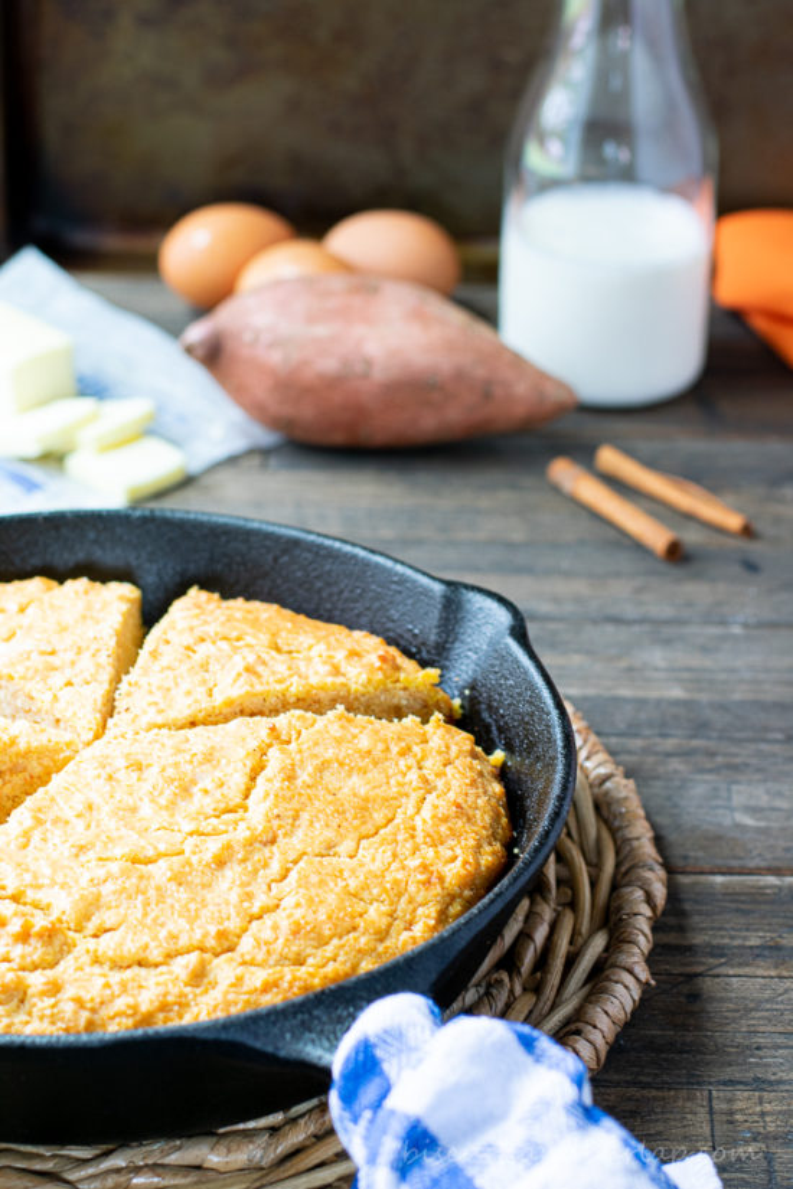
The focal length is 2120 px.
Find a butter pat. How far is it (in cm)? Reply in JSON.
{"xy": [129, 469], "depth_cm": 83.0}
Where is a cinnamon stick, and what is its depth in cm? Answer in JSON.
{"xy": [671, 490], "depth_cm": 83.8}
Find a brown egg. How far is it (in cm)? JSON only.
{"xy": [397, 247], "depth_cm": 95.8}
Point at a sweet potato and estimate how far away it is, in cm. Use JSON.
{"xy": [368, 363], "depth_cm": 84.7}
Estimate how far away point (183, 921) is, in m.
0.558
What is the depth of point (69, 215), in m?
1.084
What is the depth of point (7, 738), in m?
0.604
